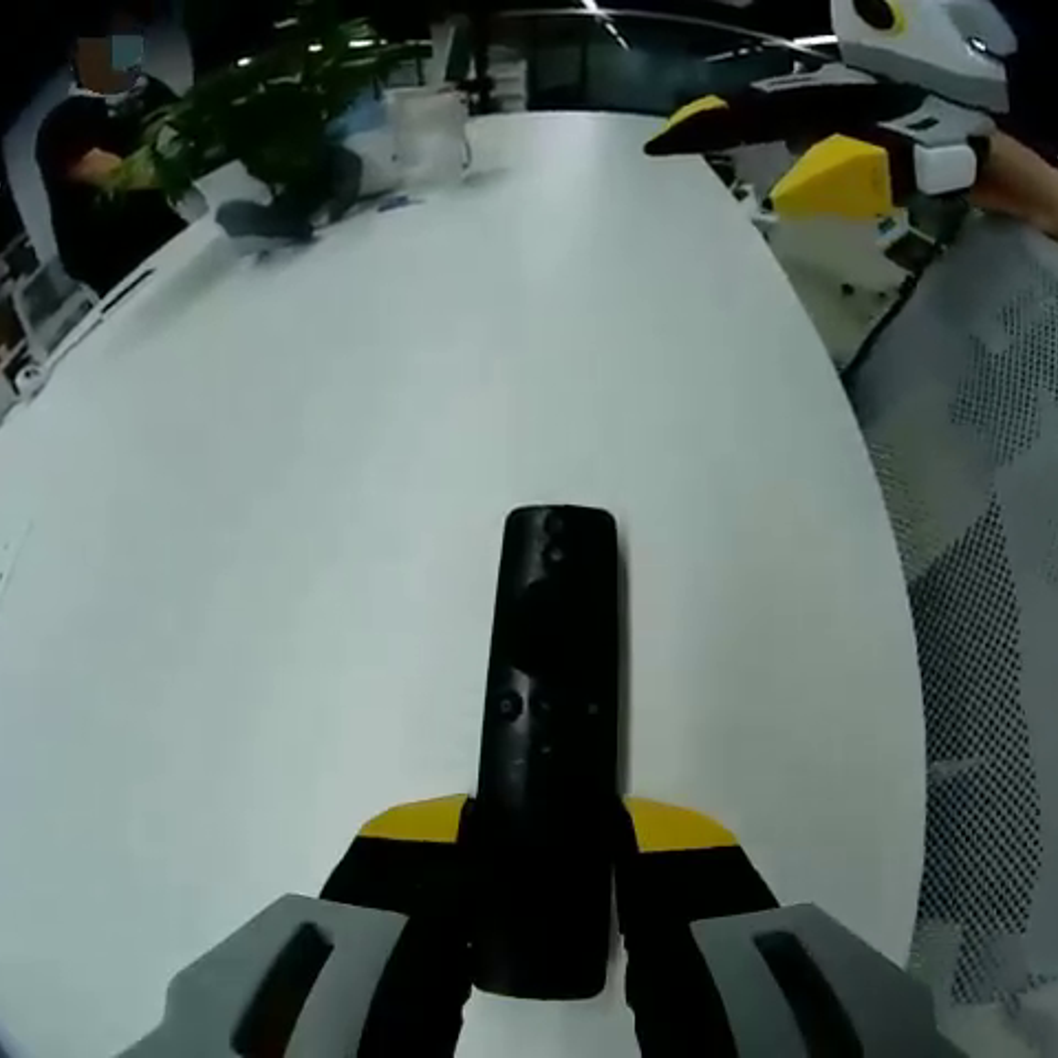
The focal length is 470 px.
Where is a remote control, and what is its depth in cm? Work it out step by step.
Location: (549, 728)
Opposite edges: (480, 749), (615, 757)
Apparent span = sqrt((615 - 480)^2 + (757 - 749)^2) = 135 px
True span: about 3.4 cm
Distance from the camera = focal length * true span / apparent span = 470 * 3.4 / 135 = 11.8 cm
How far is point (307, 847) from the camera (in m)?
0.114
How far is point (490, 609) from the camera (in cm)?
15.2
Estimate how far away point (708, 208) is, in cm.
34.2
